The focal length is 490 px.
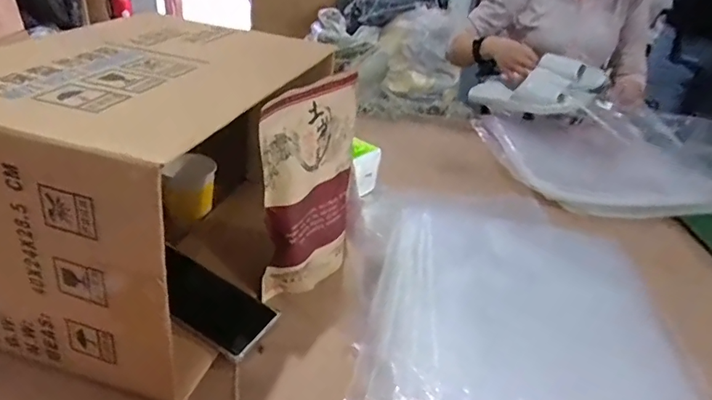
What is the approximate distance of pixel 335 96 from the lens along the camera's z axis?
0.53 metres

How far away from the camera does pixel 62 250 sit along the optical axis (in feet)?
1.26

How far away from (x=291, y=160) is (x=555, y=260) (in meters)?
0.42

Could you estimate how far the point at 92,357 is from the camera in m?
0.43

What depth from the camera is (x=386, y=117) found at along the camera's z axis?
1247mm

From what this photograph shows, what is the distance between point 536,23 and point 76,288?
1554 millimetres

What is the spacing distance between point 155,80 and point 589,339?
0.65m

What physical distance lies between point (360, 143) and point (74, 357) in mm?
492

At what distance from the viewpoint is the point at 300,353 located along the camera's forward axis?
51.4 centimetres

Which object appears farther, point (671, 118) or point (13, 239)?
point (671, 118)

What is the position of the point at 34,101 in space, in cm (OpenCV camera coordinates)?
(-25.2, -7.7, 38.4)

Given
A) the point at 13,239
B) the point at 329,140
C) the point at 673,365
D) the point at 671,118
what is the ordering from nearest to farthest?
the point at 13,239 → the point at 329,140 → the point at 673,365 → the point at 671,118

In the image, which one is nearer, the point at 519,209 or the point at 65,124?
the point at 65,124

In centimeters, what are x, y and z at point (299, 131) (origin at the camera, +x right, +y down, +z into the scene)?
(-5.8, -7.0, 49.9)

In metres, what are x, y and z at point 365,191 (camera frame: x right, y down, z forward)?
(0.017, -0.016, 0.853)

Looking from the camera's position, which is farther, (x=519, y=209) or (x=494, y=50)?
(x=494, y=50)

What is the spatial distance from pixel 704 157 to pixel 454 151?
0.62 metres

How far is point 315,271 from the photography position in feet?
1.96

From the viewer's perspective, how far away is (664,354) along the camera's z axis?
25.73 inches

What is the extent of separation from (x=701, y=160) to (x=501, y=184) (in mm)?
530

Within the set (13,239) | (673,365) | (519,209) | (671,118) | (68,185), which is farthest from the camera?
(671,118)

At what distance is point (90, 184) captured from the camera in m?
0.34

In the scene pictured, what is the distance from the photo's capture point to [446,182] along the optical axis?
3.864 feet
